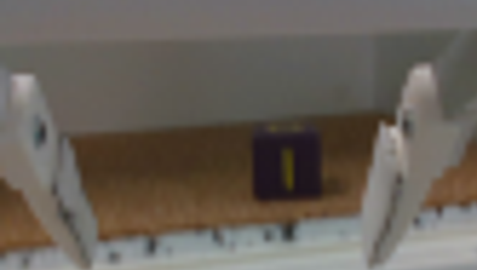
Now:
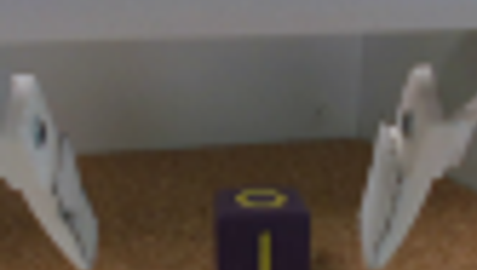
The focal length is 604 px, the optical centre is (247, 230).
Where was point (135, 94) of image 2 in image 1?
[183, 81]
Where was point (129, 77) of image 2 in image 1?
[178, 67]
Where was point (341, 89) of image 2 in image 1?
[358, 71]
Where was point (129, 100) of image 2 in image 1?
[178, 86]
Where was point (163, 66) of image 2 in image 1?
[206, 56]
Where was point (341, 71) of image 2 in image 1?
[357, 56]
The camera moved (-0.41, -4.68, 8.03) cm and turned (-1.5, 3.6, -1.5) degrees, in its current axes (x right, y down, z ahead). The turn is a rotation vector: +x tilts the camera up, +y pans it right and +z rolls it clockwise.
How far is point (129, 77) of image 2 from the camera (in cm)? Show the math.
Match in image 1: (178, 67)
Lens distortion: small
With the camera's turn undone = (178, 67) rotated by (1.5, -3.6, 1.5) degrees = (143, 46)
Parallax in y = 46 - 77 = -31 px
Pixels from centre = 46 - 230 = -184 px
Depth = (focal length * move down - pixels from centre * move ahead) / parallax = (604 * (-4.68) - (-184) * 8.03) / (-31) = (-2826.72 - (-1477.52)) / (-31) = -1349.2 / (-31) = 43.5 cm
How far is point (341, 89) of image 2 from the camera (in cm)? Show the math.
Match in image 1: (358, 71)
Lens distortion: small
With the camera's turn undone = (358, 71) rotated by (1.5, -3.6, 1.5) degrees = (324, 58)
Parallax in y = 58 - 89 = -31 px
Pixels from centre = 58 - 230 = -172 px
Depth = (focal length * move down - pixels from centre * move ahead) / parallax = (604 * (-4.68) - (-172) * 8.03) / (-31) = (-2826.72 - (-1381.16)) / (-31) = -1445.56 / (-31) = 46.6 cm
